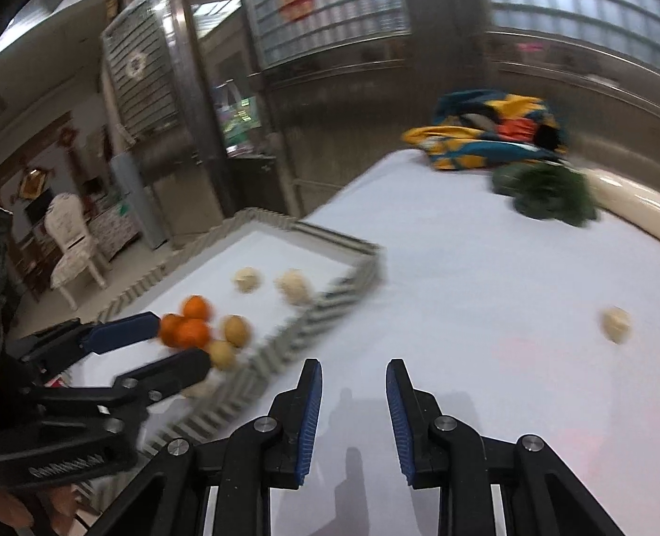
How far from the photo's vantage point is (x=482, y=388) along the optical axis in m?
0.16

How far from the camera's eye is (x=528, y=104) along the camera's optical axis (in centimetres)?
40.7

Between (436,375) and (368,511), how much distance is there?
0.10 meters

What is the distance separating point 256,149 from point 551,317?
67.98 inches

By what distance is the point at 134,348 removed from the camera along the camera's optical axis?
0.859 feet

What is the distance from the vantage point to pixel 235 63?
1.47 m

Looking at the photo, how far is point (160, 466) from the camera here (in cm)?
5.3

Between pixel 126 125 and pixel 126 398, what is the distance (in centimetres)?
241.6

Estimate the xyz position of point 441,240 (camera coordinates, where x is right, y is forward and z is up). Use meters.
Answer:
(0.123, 0.306, 0.032)

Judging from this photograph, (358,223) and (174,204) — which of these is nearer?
(358,223)

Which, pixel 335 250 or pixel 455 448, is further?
pixel 335 250

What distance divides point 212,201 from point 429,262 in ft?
6.17

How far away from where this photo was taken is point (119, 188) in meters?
2.07

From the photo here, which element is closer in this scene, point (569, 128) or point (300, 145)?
point (569, 128)

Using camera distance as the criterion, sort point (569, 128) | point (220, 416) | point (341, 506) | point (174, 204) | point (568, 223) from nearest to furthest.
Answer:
point (341, 506)
point (220, 416)
point (568, 223)
point (569, 128)
point (174, 204)

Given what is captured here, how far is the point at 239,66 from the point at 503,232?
1919 mm

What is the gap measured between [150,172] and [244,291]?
225.5cm

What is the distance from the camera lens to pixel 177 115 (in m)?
1.47

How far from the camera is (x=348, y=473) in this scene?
0.461 ft

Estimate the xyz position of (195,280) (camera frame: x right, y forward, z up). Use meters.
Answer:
(-0.170, 0.340, -0.013)

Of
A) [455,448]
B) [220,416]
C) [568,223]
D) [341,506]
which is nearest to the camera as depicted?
[455,448]

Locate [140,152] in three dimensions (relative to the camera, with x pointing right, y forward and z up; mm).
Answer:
(-1494, 1805, 945)

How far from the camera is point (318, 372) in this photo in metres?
0.11
